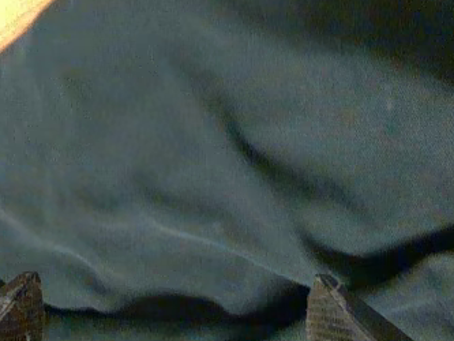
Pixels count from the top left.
Seen from the camera, the dark fabric at x=248, y=126 lies at a depth of 20.2 cm.
For alignment with the dark fabric at x=248, y=126, the direction of travel is right.
